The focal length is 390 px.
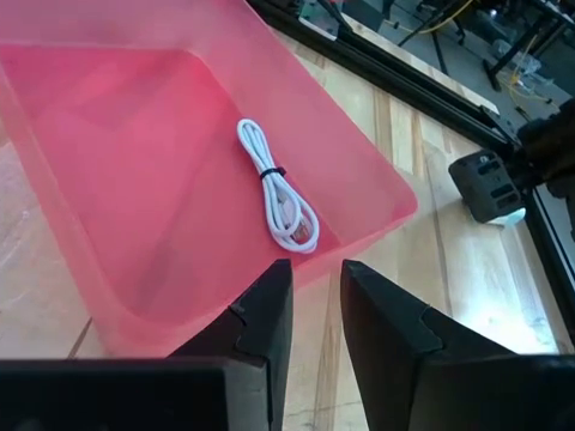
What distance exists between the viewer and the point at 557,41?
372.1cm

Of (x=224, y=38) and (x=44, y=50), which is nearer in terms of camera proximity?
(x=44, y=50)

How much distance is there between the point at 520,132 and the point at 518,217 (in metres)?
0.09

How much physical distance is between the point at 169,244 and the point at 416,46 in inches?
137.50

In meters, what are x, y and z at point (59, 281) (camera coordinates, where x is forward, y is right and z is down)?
(0.183, -0.108, 0.031)

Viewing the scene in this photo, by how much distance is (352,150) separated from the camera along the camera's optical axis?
265 mm

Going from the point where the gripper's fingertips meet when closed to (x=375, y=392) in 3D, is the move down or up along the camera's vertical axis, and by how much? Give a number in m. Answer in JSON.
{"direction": "down", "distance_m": 0.018}

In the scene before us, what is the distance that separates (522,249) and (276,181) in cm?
29.1

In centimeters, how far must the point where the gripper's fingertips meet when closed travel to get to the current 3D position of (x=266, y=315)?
3.9

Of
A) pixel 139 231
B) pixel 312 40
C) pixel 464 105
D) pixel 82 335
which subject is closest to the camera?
pixel 82 335

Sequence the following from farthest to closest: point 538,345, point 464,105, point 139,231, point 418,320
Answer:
point 464,105
point 538,345
point 139,231
point 418,320

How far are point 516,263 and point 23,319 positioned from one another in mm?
400

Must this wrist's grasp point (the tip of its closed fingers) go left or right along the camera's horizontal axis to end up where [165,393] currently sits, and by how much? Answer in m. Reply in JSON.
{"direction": "left", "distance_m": 0.021}

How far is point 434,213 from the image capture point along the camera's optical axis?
0.37 metres

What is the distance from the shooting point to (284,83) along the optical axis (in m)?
0.29

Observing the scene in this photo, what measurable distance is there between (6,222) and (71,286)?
0.152ft

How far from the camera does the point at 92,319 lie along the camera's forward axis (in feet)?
0.59

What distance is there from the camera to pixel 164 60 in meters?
0.33

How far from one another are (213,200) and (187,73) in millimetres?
137

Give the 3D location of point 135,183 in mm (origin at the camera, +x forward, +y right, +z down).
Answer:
(236, -92, -19)

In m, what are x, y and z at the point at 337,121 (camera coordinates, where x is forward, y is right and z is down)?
(0.269, 0.034, -0.065)

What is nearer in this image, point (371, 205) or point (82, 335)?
point (82, 335)

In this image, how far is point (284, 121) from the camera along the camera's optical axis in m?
0.30

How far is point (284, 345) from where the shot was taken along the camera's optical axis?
76 millimetres

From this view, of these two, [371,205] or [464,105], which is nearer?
[371,205]

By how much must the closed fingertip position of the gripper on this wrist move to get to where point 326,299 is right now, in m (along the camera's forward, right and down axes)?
(0.139, 0.015, 0.035)

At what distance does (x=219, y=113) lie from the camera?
31.4cm
